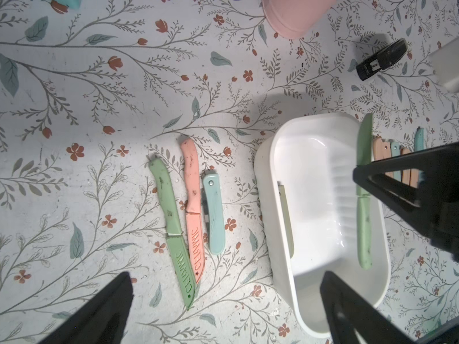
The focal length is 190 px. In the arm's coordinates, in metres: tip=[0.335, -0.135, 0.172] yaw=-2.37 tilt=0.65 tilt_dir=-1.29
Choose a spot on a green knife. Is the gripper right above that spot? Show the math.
Green knife: at (165, 192)
Going straight down, the gripper lands at: (184, 226)
Error right in the image ~ -0.023 m
Error up in the image ~ 0.039 m
Image right, in the arm's axes = (cos(yaw), sin(yaw)) = (cos(-2.37), sin(-2.37)) = (-0.717, -0.697)
Image up, in the arm's axes = (-sin(yaw), cos(yaw)) = (0.697, -0.717)
Move = error right * image right + error up * image up = -0.023 * (-0.717, -0.697) + 0.039 * (0.697, -0.717) = (0.044, -0.012) m
Target = tip + move = (0.335, -0.135) + (0.044, -0.012) = (0.379, -0.147) m
Distance to move = sqrt(0.044**2 + (-0.012)**2) = 0.046 m
Lined up (within 0.02 m)? 0.046 >= 0.02, so no
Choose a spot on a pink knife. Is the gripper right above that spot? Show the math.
Pink knife: at (194, 221)
Going straight down, the gripper lands at: (184, 226)
Error right in the image ~ 0.012 m
Error up in the image ~ 0.007 m
Image right, in the arm's axes = (cos(yaw), sin(yaw)) = (cos(-2.37), sin(-2.37)) = (-0.717, -0.697)
Image up, in the arm's axes = (-sin(yaw), cos(yaw)) = (0.697, -0.717)
Move = error right * image right + error up * image up = 0.012 * (-0.717, -0.697) + 0.007 * (0.697, -0.717) = (-0.004, -0.013) m
Target = tip + move = (0.335, -0.135) + (-0.004, -0.013) = (0.331, -0.148) m
Distance to move = sqrt((-0.004)**2 + (-0.013)**2) = 0.014 m
Lined up (within 0.02 m)? 0.014 < 0.02, so yes
